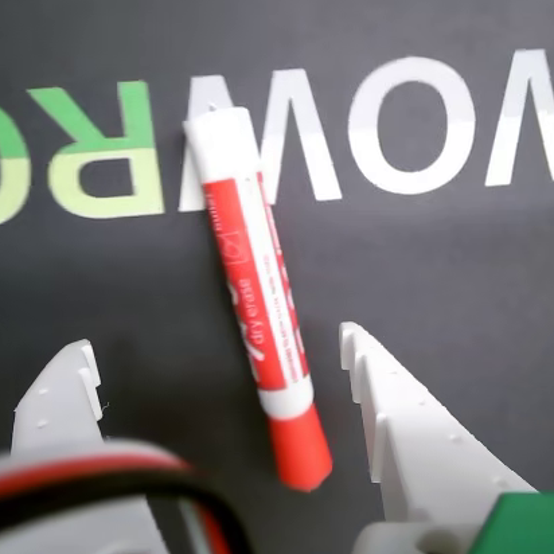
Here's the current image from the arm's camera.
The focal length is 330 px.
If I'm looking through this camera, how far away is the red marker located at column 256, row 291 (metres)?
About 0.102 m.
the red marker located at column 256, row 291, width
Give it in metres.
Close to 0.018 m.
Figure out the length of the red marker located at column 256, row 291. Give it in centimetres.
It measures roughly 12.6 cm.
